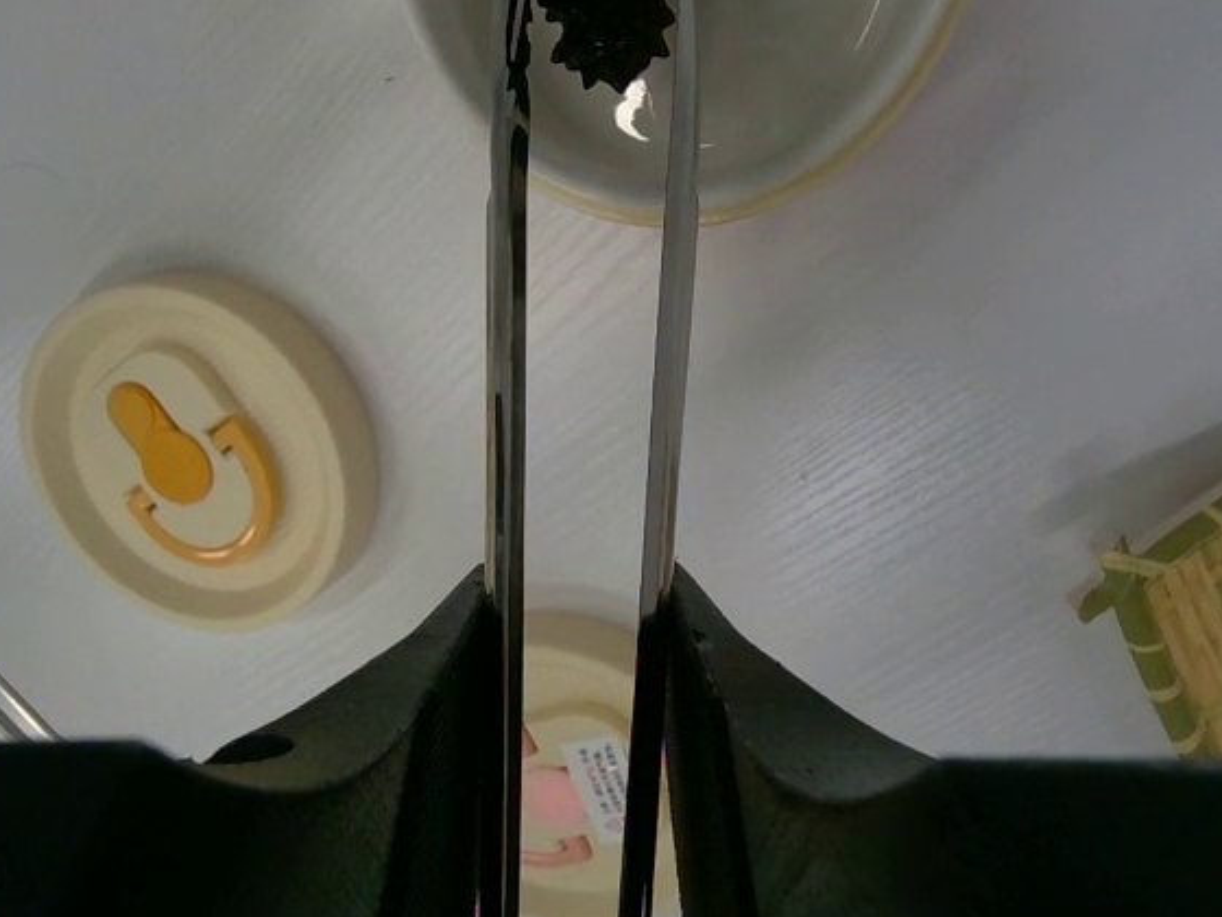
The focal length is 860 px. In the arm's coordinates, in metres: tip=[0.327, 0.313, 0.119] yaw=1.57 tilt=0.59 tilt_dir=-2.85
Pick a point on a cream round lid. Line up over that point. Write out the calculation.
Cream round lid: at (199, 453)
Spot straight below the gripper: (650, 427)
Offset right in the picture ≈ -0.137 m
Offset up in the picture ≈ -0.014 m
Picture right, in the arm's axes = (cos(yaw), sin(yaw)) = (cos(1.57), sin(1.57)) = (0.001, 1.000)
Picture up, in the arm's axes = (-sin(yaw), cos(yaw)) = (-1.000, 0.001)
Move = offset right × picture right + offset up × picture up = -0.137 × (0.001, 1.000) + (-0.014) × (-1.000, 0.001) = (0.014, -0.137) m
Goal = tip + move = (0.327, 0.313) + (0.014, -0.137) = (0.341, 0.176) m
Length of the move = √(0.014² + (-0.137)²) = 0.138 m
Already lined up (within 0.02 m)? 0.138 ≥ 0.02, so no
